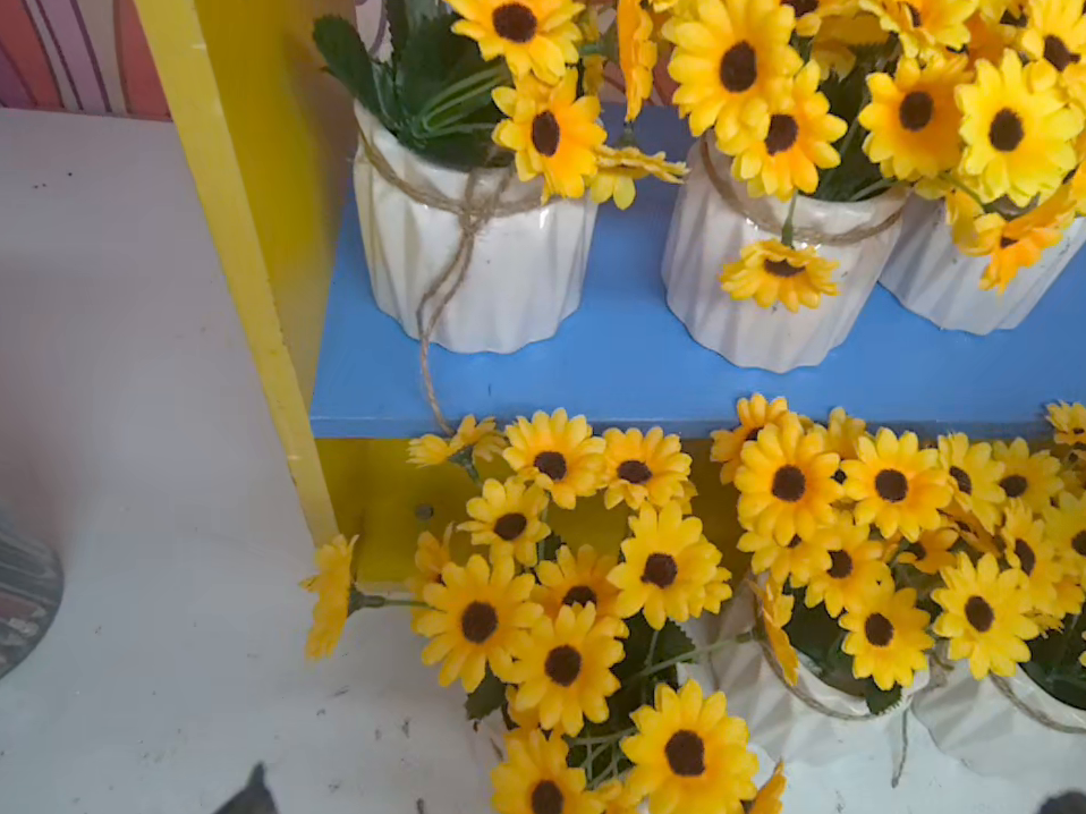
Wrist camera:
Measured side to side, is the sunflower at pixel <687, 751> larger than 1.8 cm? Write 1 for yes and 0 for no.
1

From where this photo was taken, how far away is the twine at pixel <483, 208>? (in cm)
around 24.8 cm

